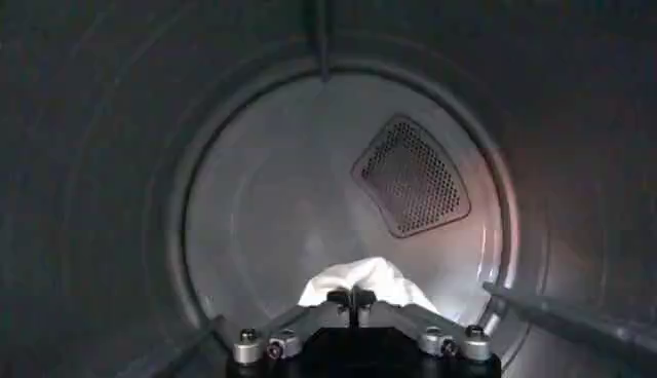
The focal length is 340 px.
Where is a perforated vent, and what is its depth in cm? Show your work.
Position in the image: (404, 173)
Edge pixels: (379, 134), (439, 225)
Span in the image = sqrt((439 - 379)^2 + (225 - 134)^2) = 109 px
True span: about 21.5 cm
Depth = focal length * true span / span in the image = 340 * 21.5 / 109 = 67.1 cm
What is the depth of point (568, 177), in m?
0.493
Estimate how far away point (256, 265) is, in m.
0.692
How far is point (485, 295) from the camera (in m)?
0.635
